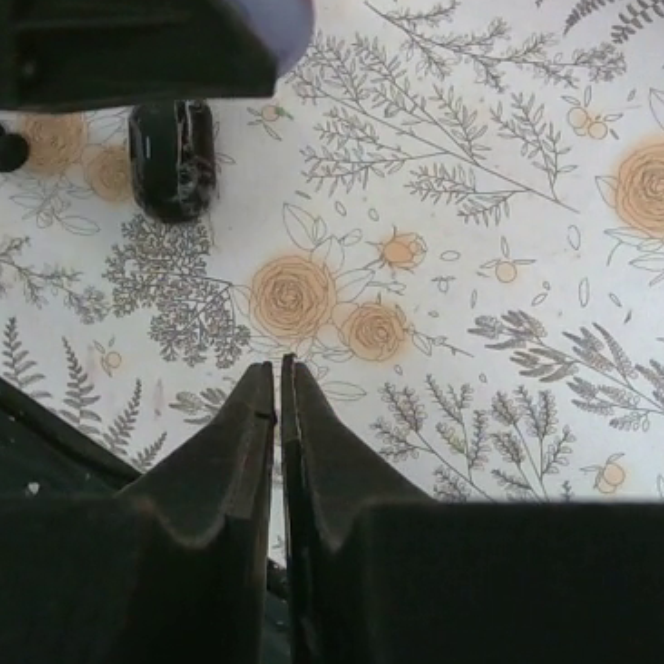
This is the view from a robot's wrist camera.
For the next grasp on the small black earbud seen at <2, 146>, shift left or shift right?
left
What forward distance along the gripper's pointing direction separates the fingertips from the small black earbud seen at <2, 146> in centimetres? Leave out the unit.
19.7
